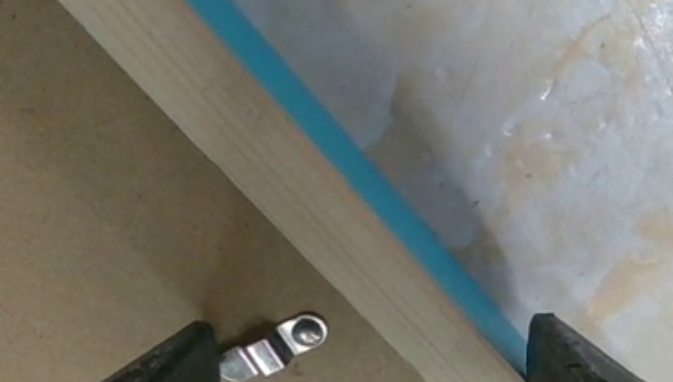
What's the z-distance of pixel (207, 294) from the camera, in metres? Roughly 0.15 m from the viewpoint.
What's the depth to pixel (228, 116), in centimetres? Pixel (228, 116) sits about 12 cm away.
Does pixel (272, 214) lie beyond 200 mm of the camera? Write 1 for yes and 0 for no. 0
